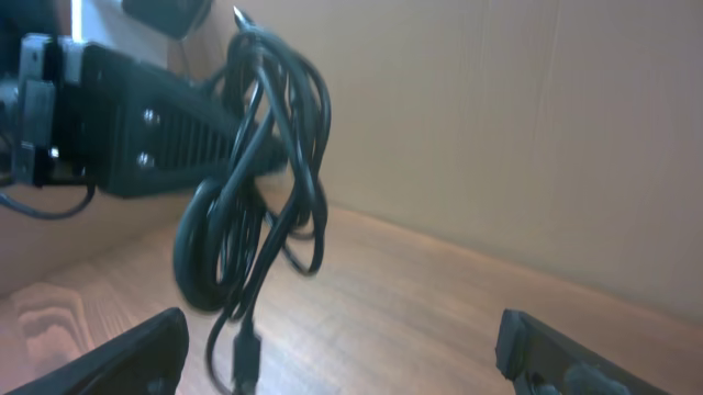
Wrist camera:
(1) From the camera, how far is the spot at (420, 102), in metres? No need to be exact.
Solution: 0.66 m
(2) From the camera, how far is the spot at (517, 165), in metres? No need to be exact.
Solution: 0.59 m
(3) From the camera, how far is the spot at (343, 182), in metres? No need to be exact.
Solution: 0.89 m
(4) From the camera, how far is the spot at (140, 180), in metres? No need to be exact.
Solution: 0.17 m
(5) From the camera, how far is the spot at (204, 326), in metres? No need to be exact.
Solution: 0.61 m
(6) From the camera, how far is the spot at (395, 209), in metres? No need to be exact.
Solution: 0.81 m
